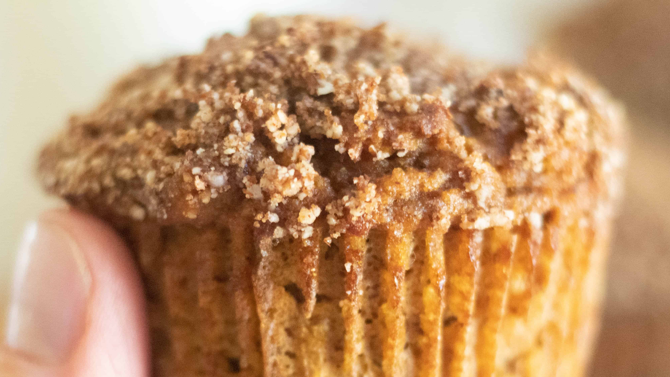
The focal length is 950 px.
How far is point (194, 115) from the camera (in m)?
0.11
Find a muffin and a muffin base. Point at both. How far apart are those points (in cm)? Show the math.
Muffin: pixel (353, 250), depth ~ 10.6 cm
Muffin base: pixel (369, 350), depth ~ 11.4 cm
Difference across the image ~ 1.2 cm
Depth difference = 11.4 - 10.6 = 0.8 cm
Distance = sqrt(difference across the image**2 + depth difference**2) = sqrt(1.2**2 + 0.8**2) = 1.4 cm
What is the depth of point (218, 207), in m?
0.11
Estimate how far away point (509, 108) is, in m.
0.11
